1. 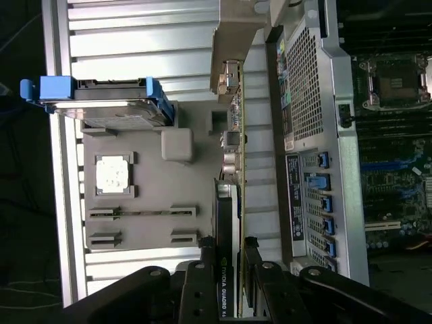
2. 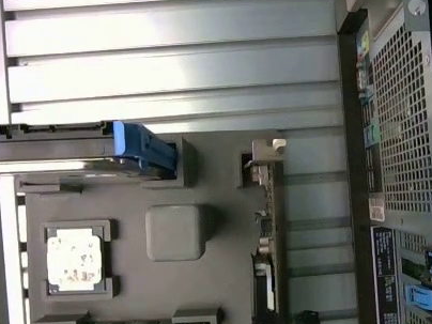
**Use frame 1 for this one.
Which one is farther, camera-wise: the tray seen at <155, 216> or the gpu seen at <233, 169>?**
It would be the tray.

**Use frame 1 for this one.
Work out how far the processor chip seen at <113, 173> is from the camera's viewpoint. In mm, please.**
About 365 millimeters.

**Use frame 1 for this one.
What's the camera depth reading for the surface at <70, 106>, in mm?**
It's roughly 236 millimeters from the lens.

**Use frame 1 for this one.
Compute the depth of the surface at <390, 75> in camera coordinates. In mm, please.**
That's 373 millimeters.

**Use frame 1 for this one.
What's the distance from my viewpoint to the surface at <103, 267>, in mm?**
About 387 millimeters from the camera.

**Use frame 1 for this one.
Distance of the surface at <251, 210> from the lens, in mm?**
389 millimeters.

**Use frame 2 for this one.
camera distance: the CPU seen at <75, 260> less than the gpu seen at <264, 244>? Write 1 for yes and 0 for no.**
0

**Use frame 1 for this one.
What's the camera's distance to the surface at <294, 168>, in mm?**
Roughly 373 millimeters from the viewpoint.

